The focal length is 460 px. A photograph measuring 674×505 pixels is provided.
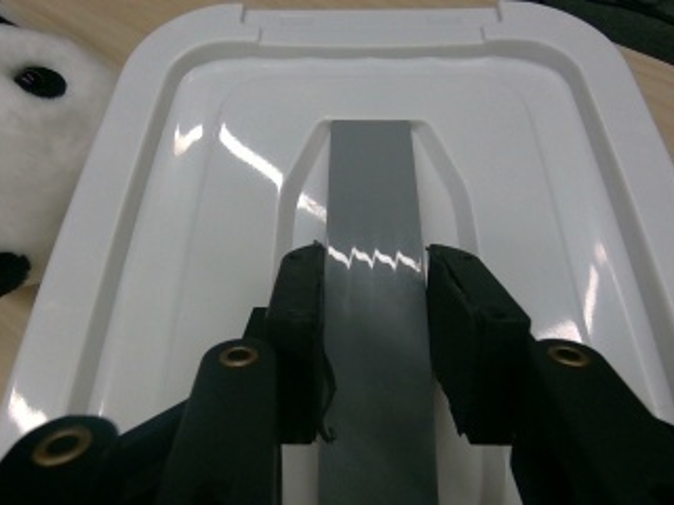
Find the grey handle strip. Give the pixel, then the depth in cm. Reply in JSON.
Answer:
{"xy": [369, 177], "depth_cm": 15.1}

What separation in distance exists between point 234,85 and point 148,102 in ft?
0.127

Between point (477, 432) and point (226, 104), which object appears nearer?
point (477, 432)

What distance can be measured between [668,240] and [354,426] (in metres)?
0.132

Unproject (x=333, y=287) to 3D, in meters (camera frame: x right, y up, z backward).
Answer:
(-0.001, -0.009, -0.118)

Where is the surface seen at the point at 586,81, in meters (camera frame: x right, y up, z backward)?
(0.105, 0.072, -0.192)

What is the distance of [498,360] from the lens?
78 millimetres

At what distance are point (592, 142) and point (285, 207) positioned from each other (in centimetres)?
12.8

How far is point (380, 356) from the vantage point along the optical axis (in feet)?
0.337

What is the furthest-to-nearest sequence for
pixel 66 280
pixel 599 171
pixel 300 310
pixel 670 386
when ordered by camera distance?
pixel 599 171, pixel 66 280, pixel 670 386, pixel 300 310

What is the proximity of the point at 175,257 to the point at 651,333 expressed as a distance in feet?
0.542

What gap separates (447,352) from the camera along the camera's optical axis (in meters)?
0.090

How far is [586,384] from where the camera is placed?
6.6cm

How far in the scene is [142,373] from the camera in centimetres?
14.9

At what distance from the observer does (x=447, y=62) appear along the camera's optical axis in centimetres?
21.0

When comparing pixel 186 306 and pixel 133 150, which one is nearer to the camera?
pixel 186 306

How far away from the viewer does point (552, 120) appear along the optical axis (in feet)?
0.637

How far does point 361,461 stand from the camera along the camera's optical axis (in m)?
0.090
